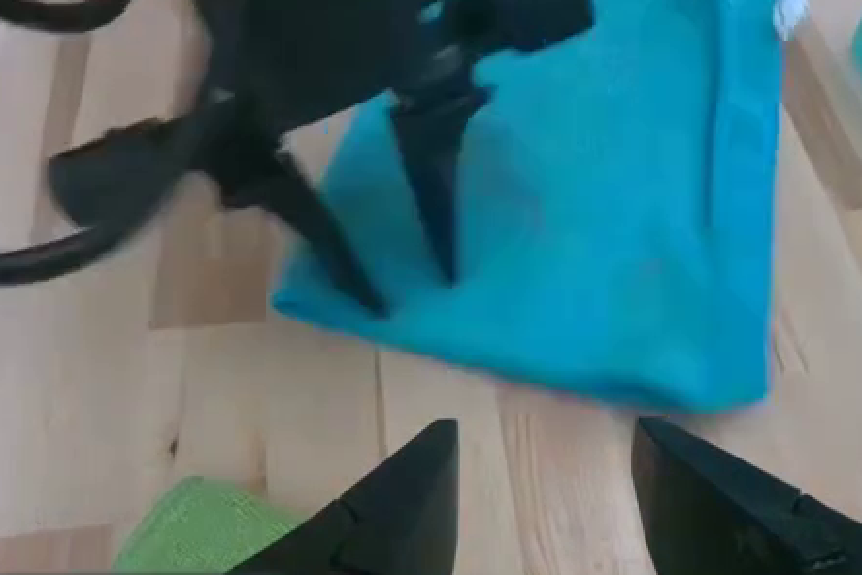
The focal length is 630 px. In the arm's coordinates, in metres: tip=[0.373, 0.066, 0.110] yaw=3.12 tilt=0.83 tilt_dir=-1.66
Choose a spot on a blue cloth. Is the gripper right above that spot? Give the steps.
Blue cloth: at (606, 305)
Going straight down, the gripper lands at: (488, 545)
Gap right in the image: about 0.050 m
Gap up in the image: about 0.097 m
Image right, in the arm's axes = (cos(yaw), sin(yaw)) = (cos(3.12), sin(3.12)) = (-1.000, 0.022)
Image up, in the arm's axes = (-sin(yaw), cos(yaw)) = (-0.022, -1.000)
Move = gap right * image right + gap up * image up = 0.050 * (-1.000, 0.022) + 0.097 * (-0.022, -1.000) = (-0.052, -0.096) m
New position = tip + move = (0.373, 0.066) + (-0.052, -0.096) = (0.321, -0.030) m
Distance to move = sqrt((-0.052)^2 + (-0.096)^2) = 0.109 m
Lined up (within 0.02 m)? 0.109 >= 0.02, so no
